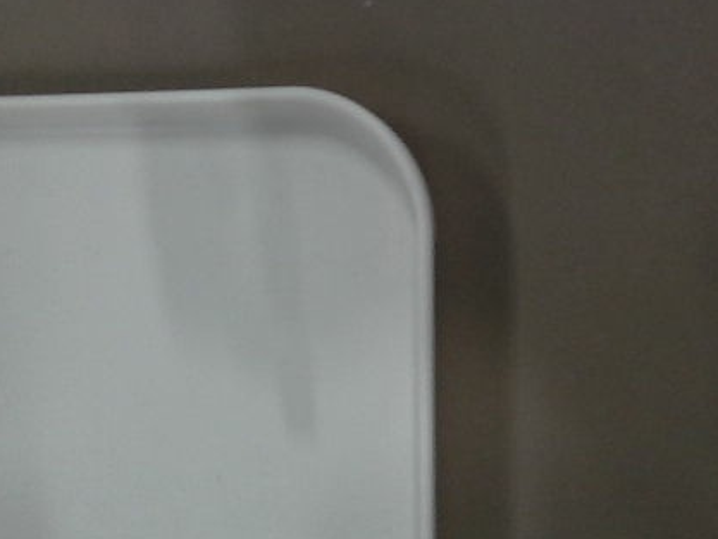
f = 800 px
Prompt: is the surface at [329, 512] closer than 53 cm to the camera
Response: yep

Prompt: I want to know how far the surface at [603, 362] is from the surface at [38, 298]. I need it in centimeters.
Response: The real-world distance between the surface at [603, 362] and the surface at [38, 298] is approximately 16.2 cm.

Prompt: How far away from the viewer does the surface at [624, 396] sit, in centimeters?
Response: From the viewpoint of this photo, the surface at [624, 396] is 18.4 cm away.

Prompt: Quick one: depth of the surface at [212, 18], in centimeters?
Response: In this image, the depth of the surface at [212, 18] is roughly 21.0 cm.

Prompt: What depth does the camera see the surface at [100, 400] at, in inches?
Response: The surface at [100, 400] appears at a camera distance of 9.5 in.

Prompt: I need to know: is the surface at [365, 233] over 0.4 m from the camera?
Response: nope

